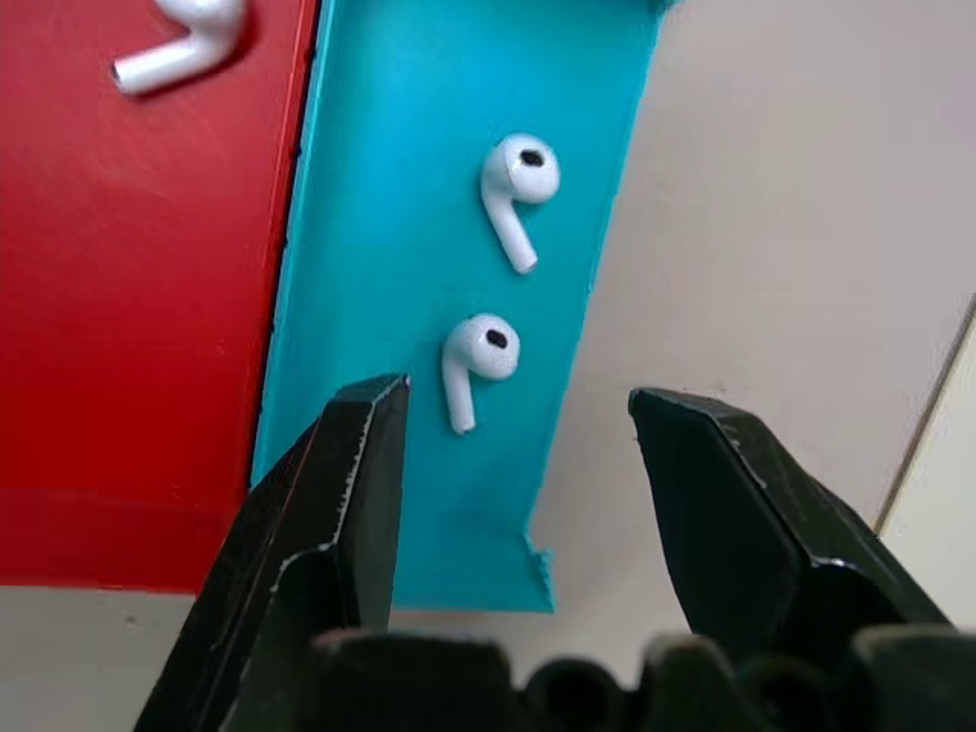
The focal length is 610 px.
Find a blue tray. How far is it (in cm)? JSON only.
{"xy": [421, 83], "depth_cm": 12.7}
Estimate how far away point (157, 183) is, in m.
0.123
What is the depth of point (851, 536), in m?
0.063
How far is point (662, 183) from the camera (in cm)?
14.8
